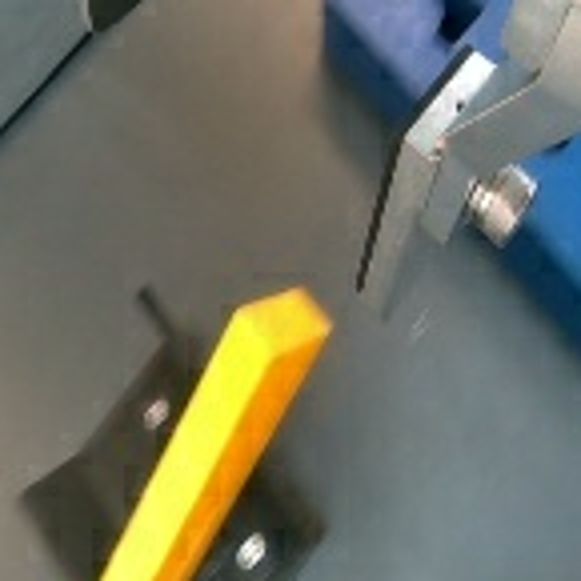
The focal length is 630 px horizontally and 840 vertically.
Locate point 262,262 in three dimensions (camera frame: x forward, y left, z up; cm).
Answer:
(38.0, 1.8, 1.3)

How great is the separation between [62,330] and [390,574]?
21.4 centimetres

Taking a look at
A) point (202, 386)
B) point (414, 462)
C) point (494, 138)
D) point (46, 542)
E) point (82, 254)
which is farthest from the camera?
point (82, 254)

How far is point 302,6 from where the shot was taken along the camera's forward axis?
418 mm

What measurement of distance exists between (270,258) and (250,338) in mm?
153

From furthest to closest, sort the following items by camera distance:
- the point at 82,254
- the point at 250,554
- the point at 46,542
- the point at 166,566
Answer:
the point at 82,254
the point at 250,554
the point at 46,542
the point at 166,566

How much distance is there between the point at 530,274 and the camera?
0.35 m

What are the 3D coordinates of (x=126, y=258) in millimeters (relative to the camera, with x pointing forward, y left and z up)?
(381, 103, 15)

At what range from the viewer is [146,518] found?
0.860 ft

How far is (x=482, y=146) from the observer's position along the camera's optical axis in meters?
0.10

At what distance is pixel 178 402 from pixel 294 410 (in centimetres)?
6.6

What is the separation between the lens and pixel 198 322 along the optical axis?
1.220 feet

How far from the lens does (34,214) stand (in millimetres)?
389

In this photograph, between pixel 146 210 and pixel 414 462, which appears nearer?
pixel 414 462

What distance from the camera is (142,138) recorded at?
39.9cm

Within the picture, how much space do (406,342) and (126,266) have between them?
0.559 ft

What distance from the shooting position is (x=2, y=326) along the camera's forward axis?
373 mm

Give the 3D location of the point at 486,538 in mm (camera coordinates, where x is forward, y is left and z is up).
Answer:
(344, -100, -96)

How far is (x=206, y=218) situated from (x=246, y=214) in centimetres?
2.5

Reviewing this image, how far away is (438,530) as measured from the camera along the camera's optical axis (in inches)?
13.59

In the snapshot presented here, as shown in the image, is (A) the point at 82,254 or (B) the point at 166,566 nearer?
(B) the point at 166,566

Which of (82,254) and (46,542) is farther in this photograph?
(82,254)

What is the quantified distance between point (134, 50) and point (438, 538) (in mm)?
295
